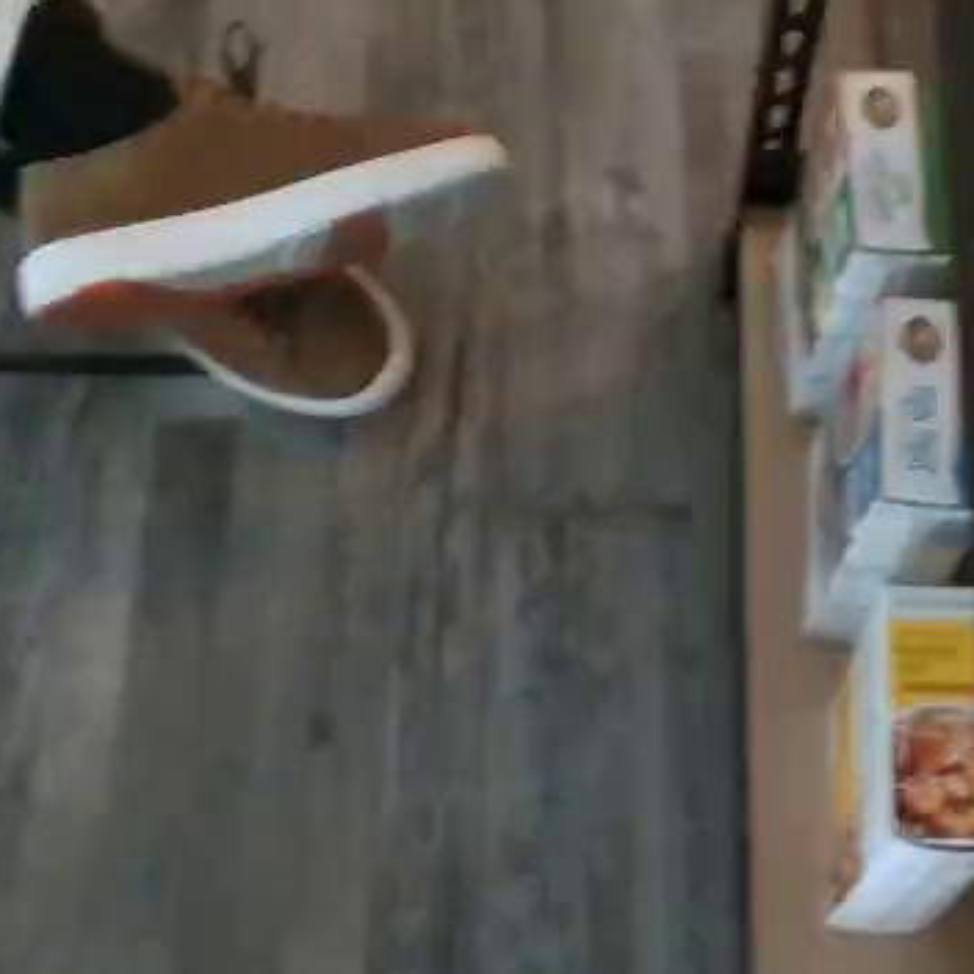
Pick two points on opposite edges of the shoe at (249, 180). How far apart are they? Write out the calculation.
Real span ≈ 27.2 cm
Edges: (27, 241), (452, 126)
Apparent span = sqrt((452 - 27)^2 + (241 - 126)^2) = 440 px
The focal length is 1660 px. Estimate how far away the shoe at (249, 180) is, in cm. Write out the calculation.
Depth = focal length * real span / apparent span = 1660 * 27.2 / 440 = 102.6 cm
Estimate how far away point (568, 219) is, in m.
1.267
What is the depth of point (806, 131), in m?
1.089
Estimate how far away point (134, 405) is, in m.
1.174
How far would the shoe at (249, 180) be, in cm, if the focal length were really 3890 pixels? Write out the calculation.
Depth = focal length * real span / apparent span = 3890 * 27.2 / 440 = 240.5 cm
